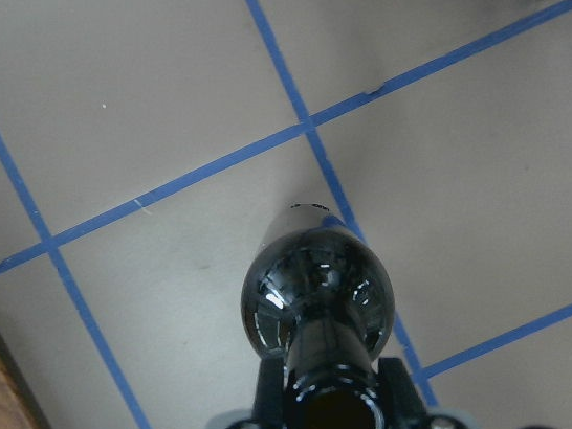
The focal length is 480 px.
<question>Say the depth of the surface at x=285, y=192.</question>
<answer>~15.9 in</answer>
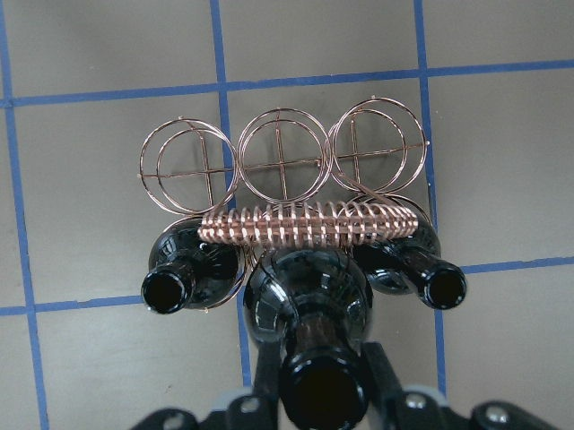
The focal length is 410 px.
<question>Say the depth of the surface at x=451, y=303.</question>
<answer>~9.5 in</answer>
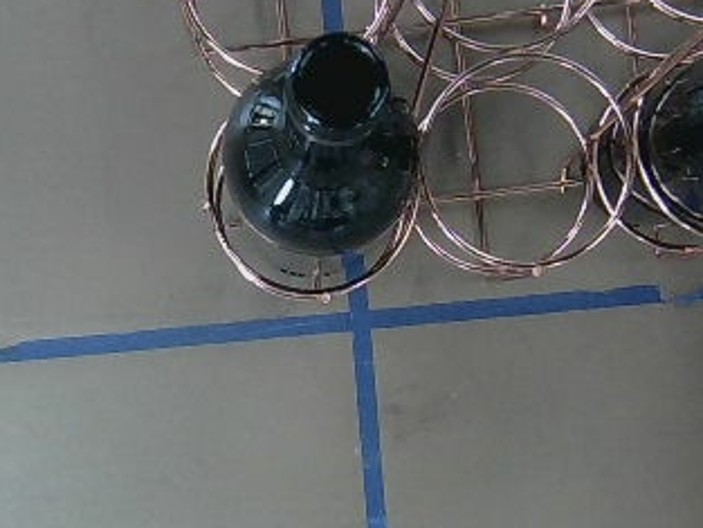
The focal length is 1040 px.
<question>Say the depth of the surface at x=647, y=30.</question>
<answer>~21.4 in</answer>
